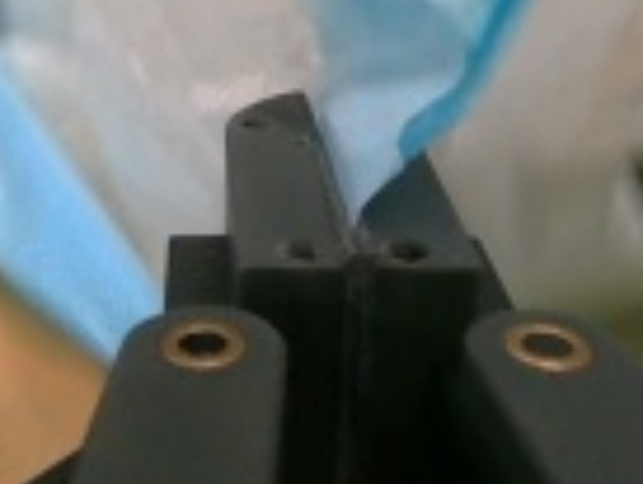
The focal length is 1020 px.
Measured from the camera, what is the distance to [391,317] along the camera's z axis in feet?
0.27

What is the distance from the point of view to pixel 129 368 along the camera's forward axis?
0.07 metres

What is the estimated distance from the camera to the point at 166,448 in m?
0.06

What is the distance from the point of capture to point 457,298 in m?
0.08
